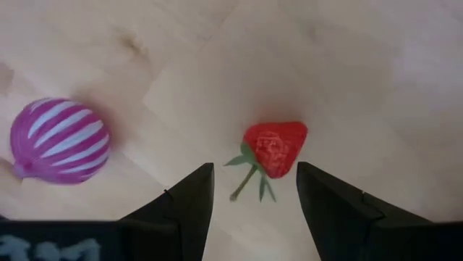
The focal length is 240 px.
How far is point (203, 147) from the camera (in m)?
0.156
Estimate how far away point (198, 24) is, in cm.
11.9
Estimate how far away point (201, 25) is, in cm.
11.9
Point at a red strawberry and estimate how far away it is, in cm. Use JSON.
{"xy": [275, 148], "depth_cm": 11.5}
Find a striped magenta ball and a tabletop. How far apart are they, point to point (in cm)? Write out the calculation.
Striped magenta ball: pixel (59, 150), depth ≈ 12.8 cm
Tabletop: pixel (375, 80), depth ≈ 11.7 cm
Gap in the image plane ≈ 17.1 cm
Depth gap = 12.8 − 11.7 = 1.1 cm
Straight-line distance = √(gap in the image plane² + depth gap²) = √(17.1² + 1.1²) = 17.1 cm
